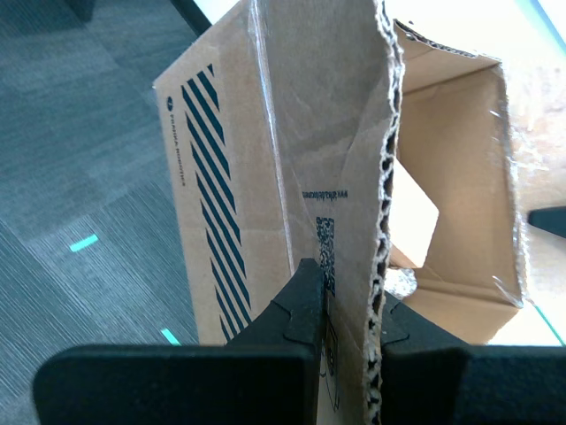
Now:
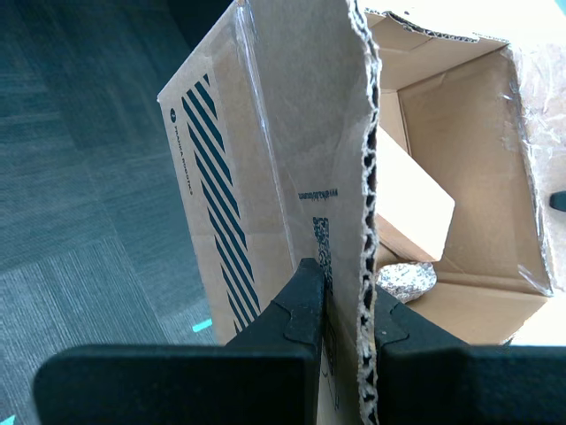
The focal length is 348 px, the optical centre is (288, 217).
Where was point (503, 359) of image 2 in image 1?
on the gripper
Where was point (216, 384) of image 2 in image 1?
on the gripper
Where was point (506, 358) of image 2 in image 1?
on the gripper
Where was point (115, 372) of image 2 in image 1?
on the gripper
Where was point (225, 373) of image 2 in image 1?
on the gripper
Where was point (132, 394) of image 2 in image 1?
on the gripper
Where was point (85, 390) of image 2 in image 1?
on the gripper
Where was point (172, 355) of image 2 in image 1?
on the gripper
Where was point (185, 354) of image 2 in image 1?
on the gripper
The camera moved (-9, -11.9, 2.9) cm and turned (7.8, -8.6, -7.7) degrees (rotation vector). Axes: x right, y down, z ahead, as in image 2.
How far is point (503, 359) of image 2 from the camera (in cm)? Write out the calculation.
In image 1: it moves with the camera, so can't triangulate
Depth ≈ 3.4 cm
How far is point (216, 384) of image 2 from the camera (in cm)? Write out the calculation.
In image 1: it moves with the camera, so can't triangulate
Depth ≈ 3.4 cm
